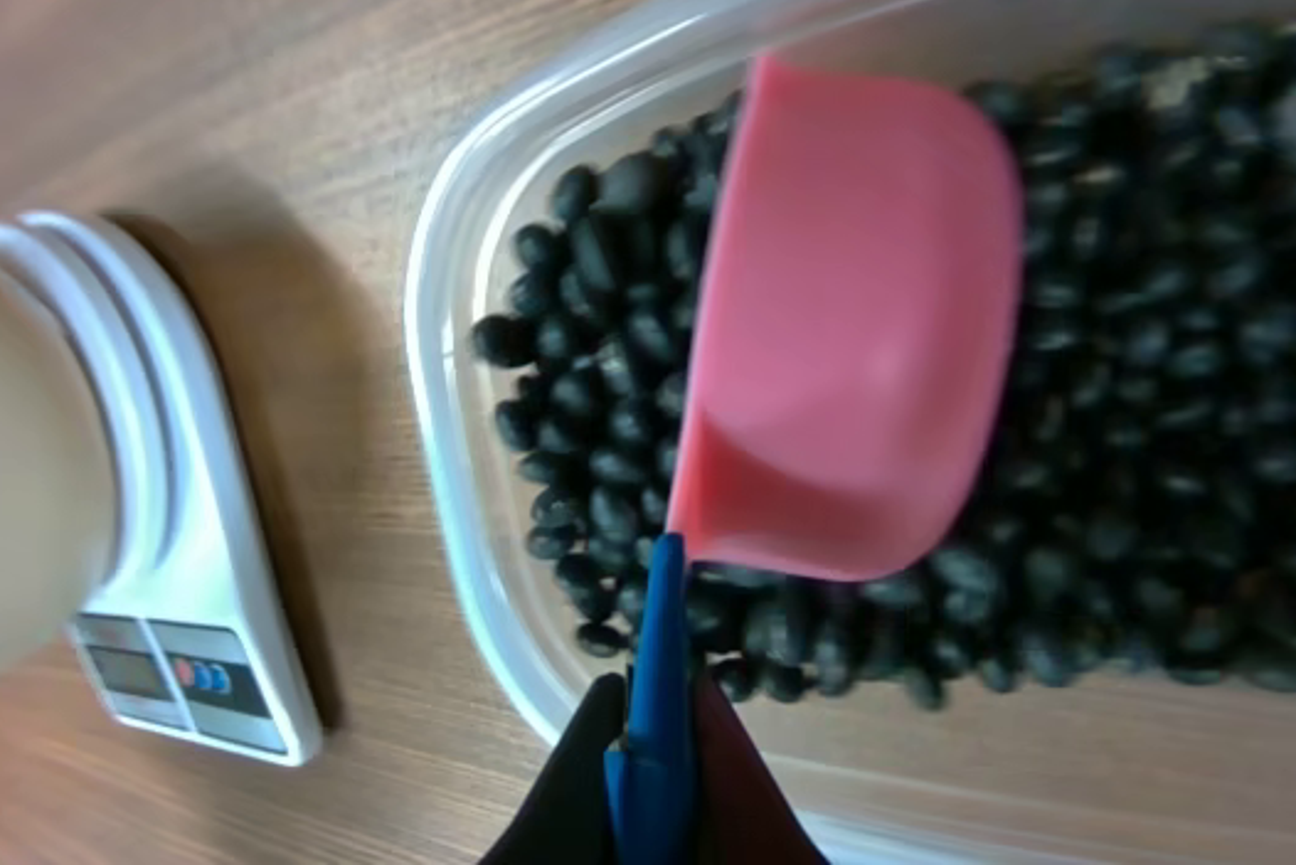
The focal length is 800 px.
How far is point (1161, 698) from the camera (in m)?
0.15
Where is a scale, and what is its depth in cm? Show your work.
Location: (178, 632)
Edge pixels: (58, 215), (213, 745)
Size in the image = √((213 - 58)² + (745 - 215)²) = 552 px
Real size ≈ 21.5 cm
Distance from the camera = focal length · real size / size in the image = 800 · 21.5 / 552 = 31.2 cm
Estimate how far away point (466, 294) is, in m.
0.13
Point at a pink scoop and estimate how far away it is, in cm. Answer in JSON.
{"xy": [868, 232], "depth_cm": 10.7}
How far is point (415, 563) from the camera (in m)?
0.26
